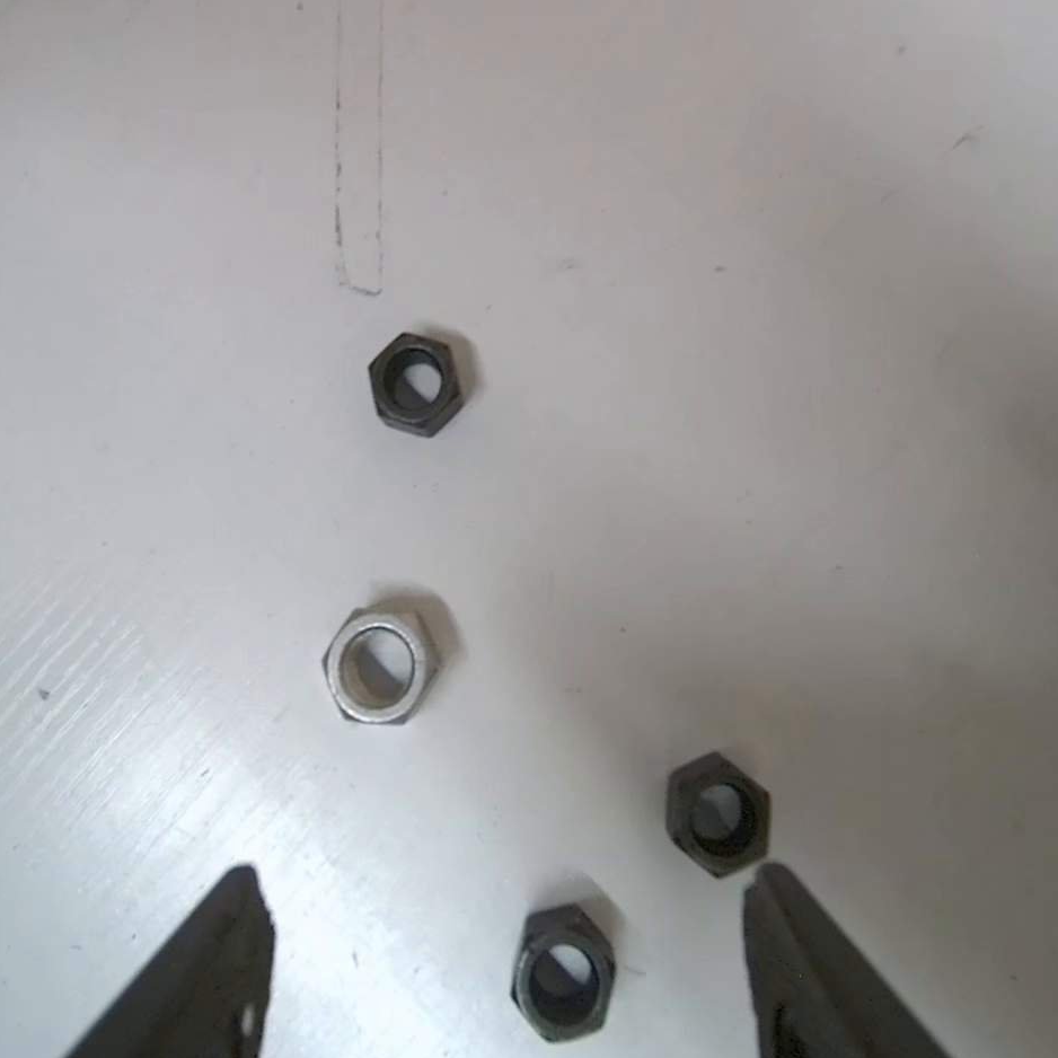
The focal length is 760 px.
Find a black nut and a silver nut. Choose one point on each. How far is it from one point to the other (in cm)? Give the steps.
Black nut: pixel (412, 412), depth ≈ 17.8 cm
Silver nut: pixel (375, 698), depth ≈ 17.3 cm
Offset in the image plane ≈ 6.2 cm
Depth offset = 17.8 - 17.3 = 0.5 cm
Total distance = √(offset in the image plane² + depth offset²) = √(6.2² + 0.5²) = 6.2 cm
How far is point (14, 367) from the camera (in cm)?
19.5
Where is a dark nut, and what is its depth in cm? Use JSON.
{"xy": [563, 966], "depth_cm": 16.5}
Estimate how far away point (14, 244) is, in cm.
20.0
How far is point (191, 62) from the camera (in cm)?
20.7
